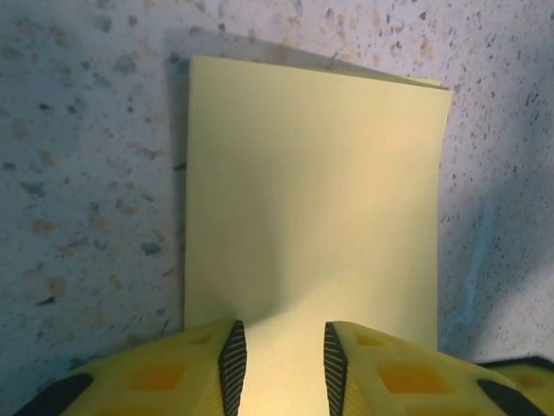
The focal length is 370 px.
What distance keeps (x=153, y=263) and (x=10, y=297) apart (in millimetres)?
24

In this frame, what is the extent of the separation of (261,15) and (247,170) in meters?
0.033

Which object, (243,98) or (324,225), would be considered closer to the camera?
(243,98)

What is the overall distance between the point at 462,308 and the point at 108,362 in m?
0.164

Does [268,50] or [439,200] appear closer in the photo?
[268,50]

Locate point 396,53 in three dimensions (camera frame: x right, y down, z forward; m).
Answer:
(0.034, -0.045, 0.105)

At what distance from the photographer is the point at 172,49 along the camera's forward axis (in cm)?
6.8

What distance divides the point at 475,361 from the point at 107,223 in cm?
21.4

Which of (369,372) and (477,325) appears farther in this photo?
(477,325)

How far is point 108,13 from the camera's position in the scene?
0.060 meters

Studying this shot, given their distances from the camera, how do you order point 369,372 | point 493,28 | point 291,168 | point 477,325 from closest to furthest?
point 369,372
point 291,168
point 493,28
point 477,325

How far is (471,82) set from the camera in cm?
13.2

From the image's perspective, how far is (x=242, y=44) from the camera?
76 millimetres

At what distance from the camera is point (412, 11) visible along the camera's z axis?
0.343 feet

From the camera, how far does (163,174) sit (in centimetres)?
7.3

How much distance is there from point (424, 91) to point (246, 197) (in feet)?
0.228

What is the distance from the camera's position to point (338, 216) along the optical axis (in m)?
0.104

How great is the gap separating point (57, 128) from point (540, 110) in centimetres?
20.4

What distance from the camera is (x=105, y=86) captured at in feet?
0.206

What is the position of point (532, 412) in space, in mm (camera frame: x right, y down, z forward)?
(37, 30, 53)

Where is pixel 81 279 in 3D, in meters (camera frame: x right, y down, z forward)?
(-0.036, 0.013, 0.068)

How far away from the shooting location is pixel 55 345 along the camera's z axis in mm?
68

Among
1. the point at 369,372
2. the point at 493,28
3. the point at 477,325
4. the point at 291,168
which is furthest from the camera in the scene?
the point at 477,325
